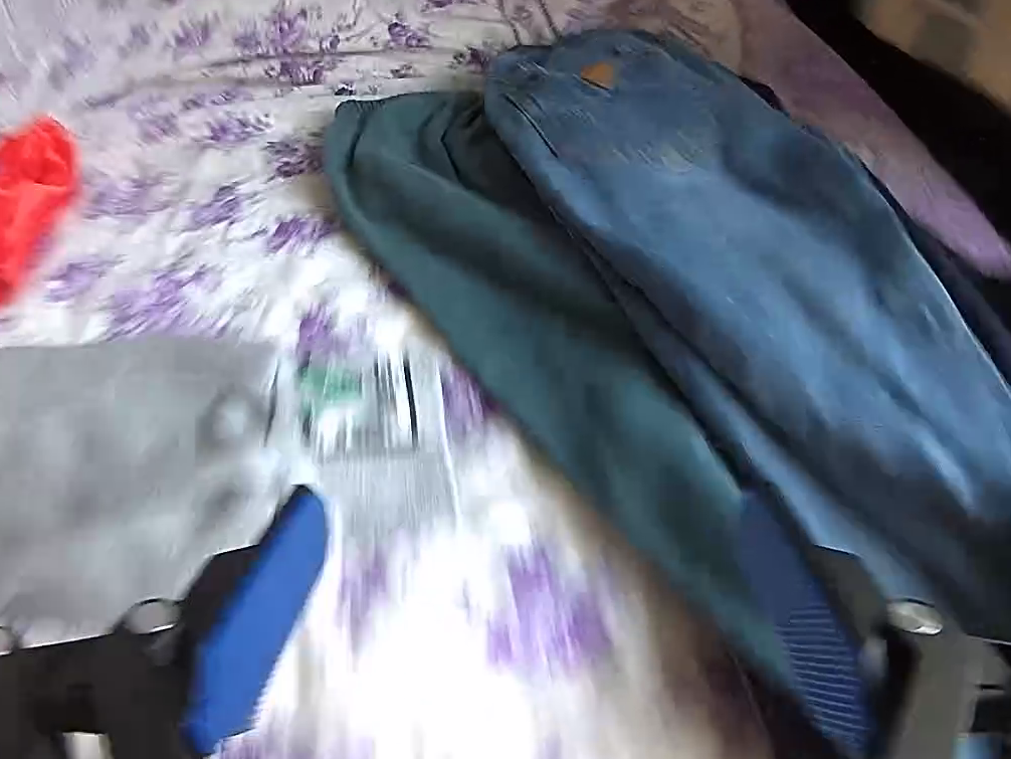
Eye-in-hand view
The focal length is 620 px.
The depth of the teal garment at (x=423, y=180) is 12.4 inches.
The true width of the teal garment at (x=423, y=180) is 2.2 inches.
